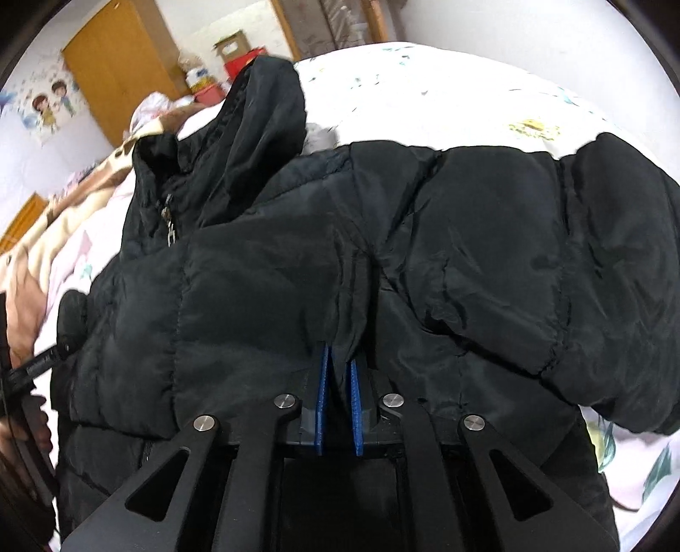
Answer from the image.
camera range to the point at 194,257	14.5 centimeters
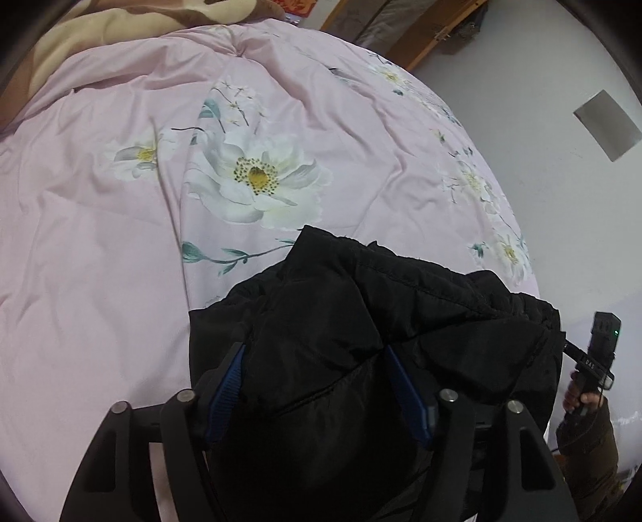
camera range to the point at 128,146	18.7 centimeters
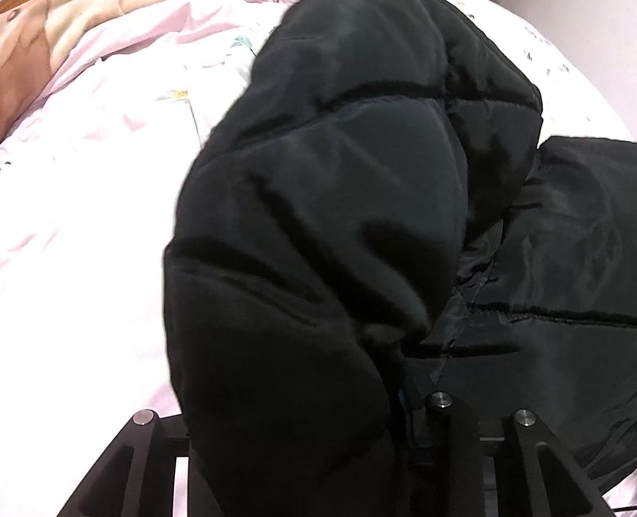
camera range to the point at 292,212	7.0 centimeters
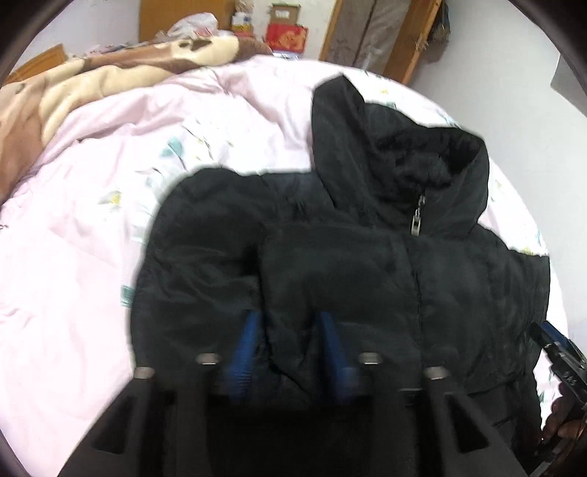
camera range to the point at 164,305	11.0 centimeters
